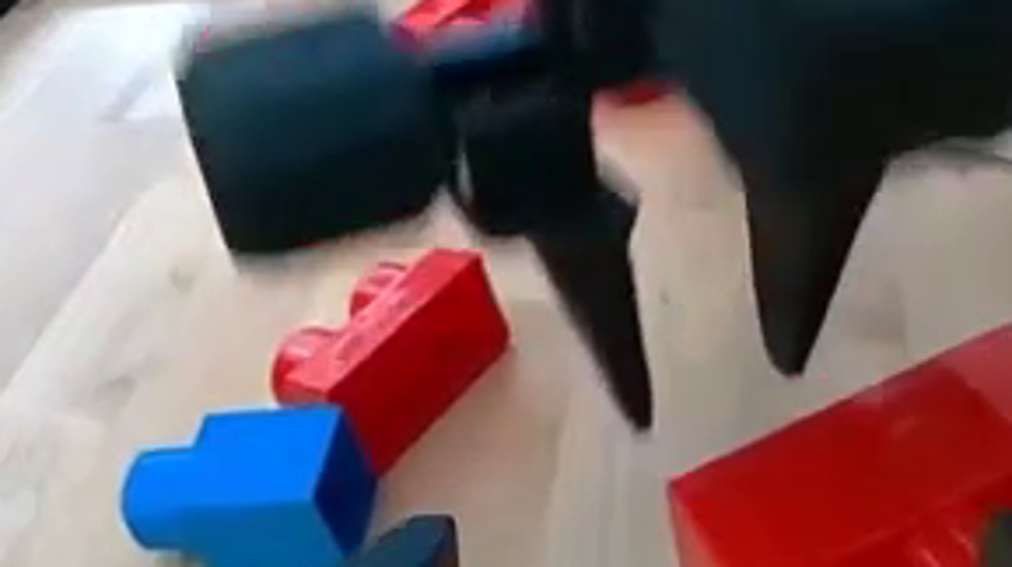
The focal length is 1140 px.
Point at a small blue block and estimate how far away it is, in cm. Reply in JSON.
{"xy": [257, 498], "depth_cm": 27.1}
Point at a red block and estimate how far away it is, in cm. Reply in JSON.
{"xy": [418, 341], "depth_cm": 31.3}
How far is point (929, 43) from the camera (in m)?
0.147
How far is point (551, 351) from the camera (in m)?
0.339
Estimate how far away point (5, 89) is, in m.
0.527
